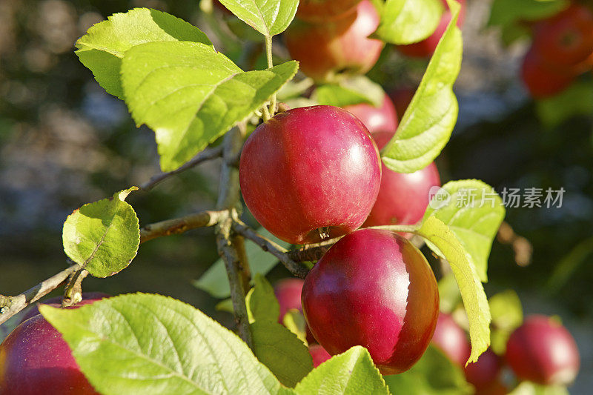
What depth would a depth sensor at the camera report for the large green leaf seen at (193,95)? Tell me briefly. I'd say 35.0 cm.
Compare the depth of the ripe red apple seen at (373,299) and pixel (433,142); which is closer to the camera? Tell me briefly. Going with the ripe red apple seen at (373,299).
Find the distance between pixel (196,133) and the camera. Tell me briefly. Its depth is about 33.8 cm.
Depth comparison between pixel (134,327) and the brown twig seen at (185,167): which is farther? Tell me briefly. The brown twig seen at (185,167), by depth.
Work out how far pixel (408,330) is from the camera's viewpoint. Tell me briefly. I'd estimate 40.2 cm.
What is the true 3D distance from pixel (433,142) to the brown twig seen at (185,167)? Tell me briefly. 14.2 cm or so.
